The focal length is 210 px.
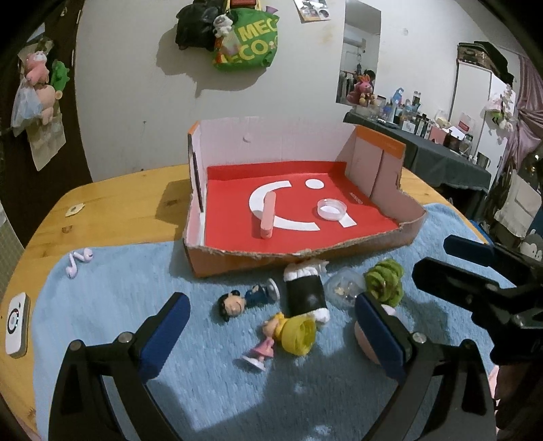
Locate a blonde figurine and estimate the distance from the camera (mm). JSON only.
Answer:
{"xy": [272, 339], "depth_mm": 140}

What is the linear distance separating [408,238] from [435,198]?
299 mm

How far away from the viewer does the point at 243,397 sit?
115 millimetres

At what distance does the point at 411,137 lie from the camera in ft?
2.787

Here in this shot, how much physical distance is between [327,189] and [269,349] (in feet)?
0.903

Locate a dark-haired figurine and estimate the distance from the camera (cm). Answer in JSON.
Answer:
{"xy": [244, 300], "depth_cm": 16.4}

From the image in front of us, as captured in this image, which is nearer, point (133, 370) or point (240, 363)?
point (133, 370)

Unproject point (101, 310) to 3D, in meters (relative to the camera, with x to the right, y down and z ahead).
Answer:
(-0.170, 0.075, 0.146)

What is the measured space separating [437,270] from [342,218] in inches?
7.62

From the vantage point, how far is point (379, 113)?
103.8 cm

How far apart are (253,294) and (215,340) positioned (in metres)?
0.050

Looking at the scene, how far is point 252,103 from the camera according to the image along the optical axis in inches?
41.96

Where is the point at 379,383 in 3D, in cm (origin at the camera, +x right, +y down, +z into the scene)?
(8.5, 11.8, 11.8)

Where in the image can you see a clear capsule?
[343,288]

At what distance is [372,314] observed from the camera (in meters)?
0.087

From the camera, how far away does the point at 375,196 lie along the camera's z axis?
31.5 centimetres

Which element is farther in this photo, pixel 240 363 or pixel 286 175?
pixel 286 175

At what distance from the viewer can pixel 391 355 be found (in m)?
0.063

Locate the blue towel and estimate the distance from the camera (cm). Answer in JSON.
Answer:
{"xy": [119, 305], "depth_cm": 15.5}

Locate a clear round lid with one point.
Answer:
(332, 209)

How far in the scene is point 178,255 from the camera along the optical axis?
21.2 centimetres

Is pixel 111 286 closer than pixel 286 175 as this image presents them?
Yes

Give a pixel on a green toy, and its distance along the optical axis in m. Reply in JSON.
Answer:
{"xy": [385, 282], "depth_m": 0.155}
